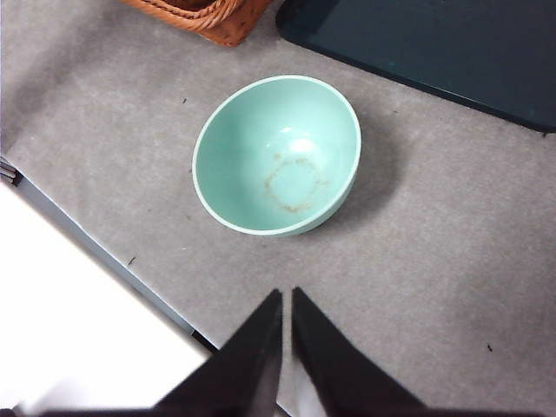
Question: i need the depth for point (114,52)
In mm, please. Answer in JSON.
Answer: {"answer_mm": 432}

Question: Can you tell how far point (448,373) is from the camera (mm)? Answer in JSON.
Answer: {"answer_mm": 241}

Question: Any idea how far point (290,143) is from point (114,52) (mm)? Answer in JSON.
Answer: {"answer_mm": 254}

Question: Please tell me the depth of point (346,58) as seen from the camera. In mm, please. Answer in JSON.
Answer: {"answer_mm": 336}

